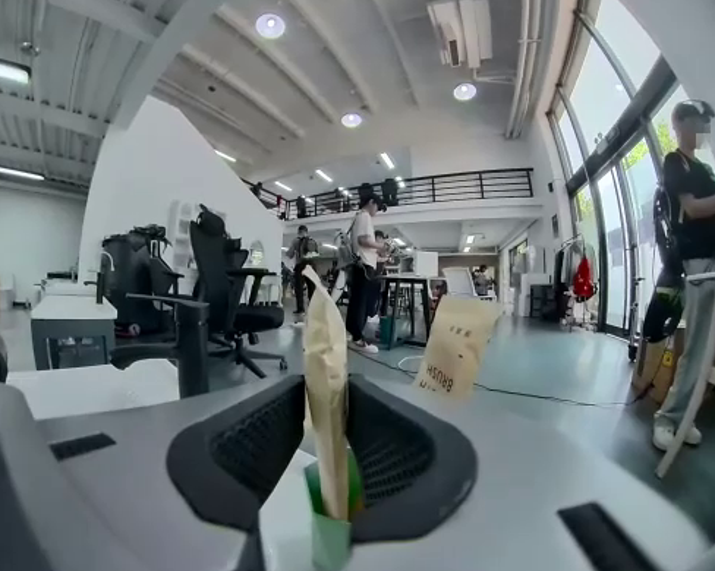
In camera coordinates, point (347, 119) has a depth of 4.80 metres.
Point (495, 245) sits 7.43 metres from the camera.
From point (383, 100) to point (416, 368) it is 6.99 metres.
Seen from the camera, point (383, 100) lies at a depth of 5.29 metres.
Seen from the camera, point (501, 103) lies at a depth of 4.37 metres.
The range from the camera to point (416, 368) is 1.79 metres.
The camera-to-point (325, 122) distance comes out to 6.24 metres.
